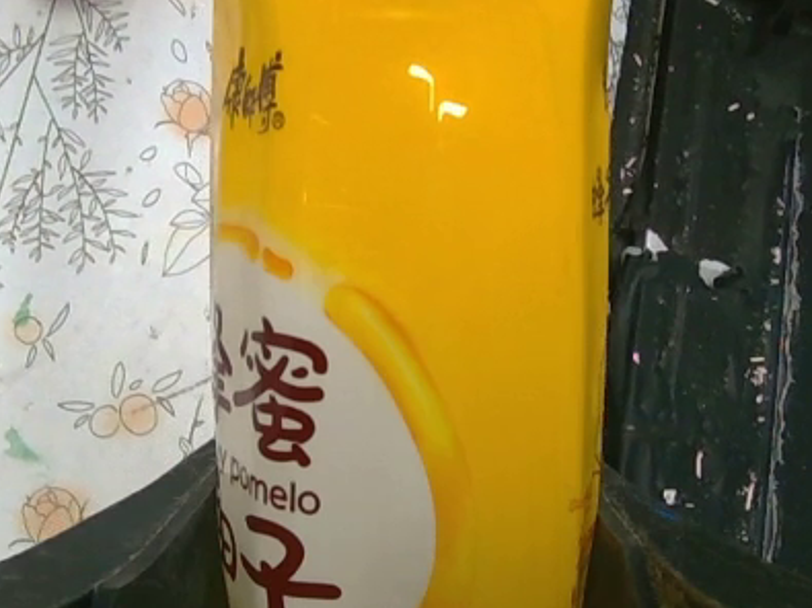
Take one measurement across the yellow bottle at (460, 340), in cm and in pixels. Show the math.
Real span ~ 4.3 cm
Endpoints: (216, 339), (602, 342)
Apparent span = sqrt((602 - 216)**2 + (342 - 339)**2) = 386 px
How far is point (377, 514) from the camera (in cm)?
8.3
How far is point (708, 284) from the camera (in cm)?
31.8
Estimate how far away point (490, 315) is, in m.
0.080
